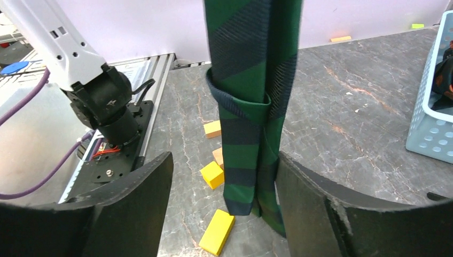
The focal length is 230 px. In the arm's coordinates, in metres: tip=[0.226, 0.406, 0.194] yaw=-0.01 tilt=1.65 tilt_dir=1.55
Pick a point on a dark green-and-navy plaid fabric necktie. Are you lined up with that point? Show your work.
Dark green-and-navy plaid fabric necktie: at (252, 25)
Going straight down, the gripper lands at: (244, 246)
Gap right in the image ~ 0.022 m
Gap up in the image ~ -0.013 m (as if seen from straight overhead; perspective puts the point's pixel above the landing spot)
Image right, in the arm's axes = (cos(yaw), sin(yaw)) = (cos(-0.01), sin(-0.01)) = (1.000, -0.010)
Image up, in the arm's axes = (-sin(yaw), cos(yaw)) = (0.010, 1.000)
Move = gap right * image right + gap up * image up = 0.022 * (1.000, -0.010) + (-0.013) * (0.010, 1.000) = (0.022, -0.013) m
Goal = tip + move = (0.226, 0.406) + (0.022, -0.013) = (0.248, 0.393) m
Length of the move = sqrt(0.022**2 + (-0.013)**2) = 0.026 m
Lined up (within 0.02 m)? 0.026 >= 0.02, so no
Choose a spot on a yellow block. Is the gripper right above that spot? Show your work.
Yellow block: at (214, 237)
Going straight down, the gripper lands at: (244, 246)
Gap right in the image ~ -0.036 m
Gap up in the image ~ 0.008 m
Image right, in the arm's axes = (cos(yaw), sin(yaw)) = (cos(-0.01), sin(-0.01)) = (1.000, -0.010)
Image up, in the arm's axes = (-sin(yaw), cos(yaw)) = (0.010, 1.000)
Move = gap right * image right + gap up * image up = -0.036 * (1.000, -0.010) + 0.008 * (0.010, 1.000) = (-0.036, 0.008) m
Goal = tip + move = (0.226, 0.406) + (-0.036, 0.008) = (0.190, 0.414) m
Length of the move = sqrt((-0.036)**2 + 0.008**2) = 0.037 m
Lined up (within 0.02 m)? 0.037 >= 0.02, so no
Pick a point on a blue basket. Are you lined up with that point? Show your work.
Blue basket: at (430, 137)
Going straight down, the gripper lands at: (244, 246)
Gap right in the image ~ 0.249 m
Gap up in the image ~ 0.104 m
Image right, in the arm's axes = (cos(yaw), sin(yaw)) = (cos(-0.01), sin(-0.01)) = (1.000, -0.010)
Image up, in the arm's axes = (-sin(yaw), cos(yaw)) = (0.010, 1.000)
Move = gap right * image right + gap up * image up = 0.249 * (1.000, -0.010) + 0.104 * (0.010, 1.000) = (0.250, 0.102) m
Goal = tip + move = (0.226, 0.406) + (0.250, 0.102) = (0.476, 0.508) m
Length of the move = sqrt(0.250**2 + 0.102**2) = 0.270 m
Lined up (within 0.02 m)? 0.270 >= 0.02, so no
